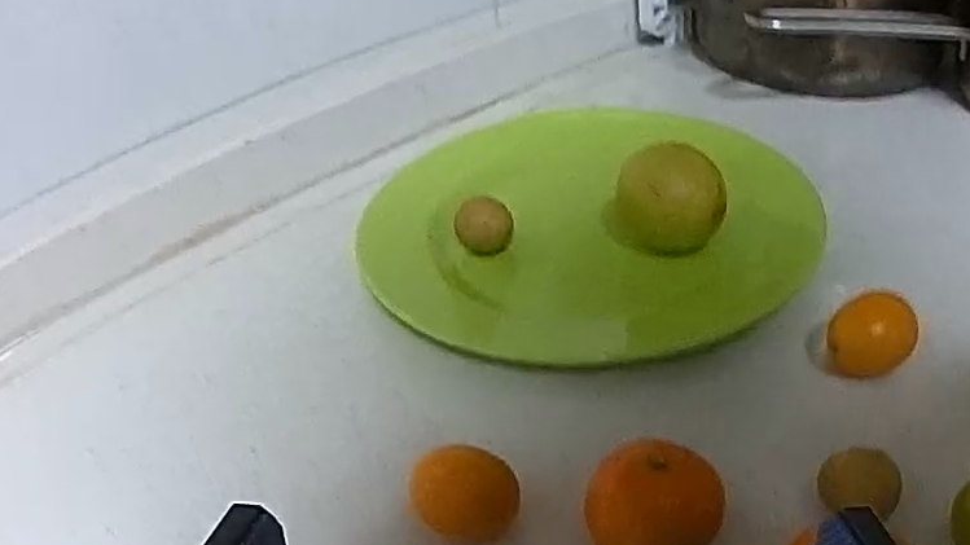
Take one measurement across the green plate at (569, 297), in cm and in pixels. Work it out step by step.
Actual size ≈ 21.9 cm
Edge pixels: (356, 238), (825, 238)
Apparent size = 825 - 356 = 469 px
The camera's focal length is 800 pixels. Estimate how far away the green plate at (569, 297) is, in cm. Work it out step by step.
Depth = focal length * actual size / apparent size = 800 * 21.9 / 469 = 37.4 cm
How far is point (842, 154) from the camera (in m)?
0.448
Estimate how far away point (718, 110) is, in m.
0.504
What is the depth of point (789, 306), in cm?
33.6
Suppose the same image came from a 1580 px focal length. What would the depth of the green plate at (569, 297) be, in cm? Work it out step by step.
Depth = focal length * actual size / apparent size = 1580 * 21.9 / 469 = 73.8 cm
